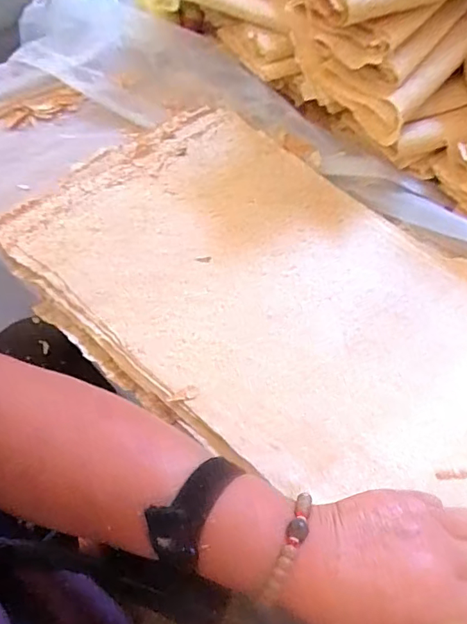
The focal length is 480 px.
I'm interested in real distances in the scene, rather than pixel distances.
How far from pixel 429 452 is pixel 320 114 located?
0.413m

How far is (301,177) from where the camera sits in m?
0.532

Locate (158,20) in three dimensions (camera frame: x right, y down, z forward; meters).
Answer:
(-0.076, -0.313, 0.653)

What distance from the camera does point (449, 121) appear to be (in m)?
0.513

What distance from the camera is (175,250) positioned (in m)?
0.492

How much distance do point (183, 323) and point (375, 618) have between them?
28.5cm

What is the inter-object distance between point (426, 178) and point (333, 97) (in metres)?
0.121

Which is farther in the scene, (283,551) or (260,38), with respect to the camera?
(260,38)

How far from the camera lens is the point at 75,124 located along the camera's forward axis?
2.072 feet

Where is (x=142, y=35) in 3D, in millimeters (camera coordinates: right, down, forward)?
(-95, -299, 656)

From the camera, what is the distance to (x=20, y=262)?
489mm

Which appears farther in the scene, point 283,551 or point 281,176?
point 281,176

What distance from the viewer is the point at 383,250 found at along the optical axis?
479mm

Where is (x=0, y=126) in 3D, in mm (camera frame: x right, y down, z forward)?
(-249, -189, 633)

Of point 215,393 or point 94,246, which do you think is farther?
point 94,246

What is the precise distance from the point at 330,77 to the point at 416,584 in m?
0.457

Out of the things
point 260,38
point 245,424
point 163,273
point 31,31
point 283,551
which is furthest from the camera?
point 31,31

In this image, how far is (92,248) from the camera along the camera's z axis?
49.4cm

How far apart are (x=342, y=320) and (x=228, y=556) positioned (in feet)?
0.800

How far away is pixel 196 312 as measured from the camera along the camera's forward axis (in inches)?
17.45

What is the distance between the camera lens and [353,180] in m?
0.530

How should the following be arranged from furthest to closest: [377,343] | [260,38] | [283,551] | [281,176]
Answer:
[260,38] > [281,176] > [377,343] > [283,551]

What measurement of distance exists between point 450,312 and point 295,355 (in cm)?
15.1
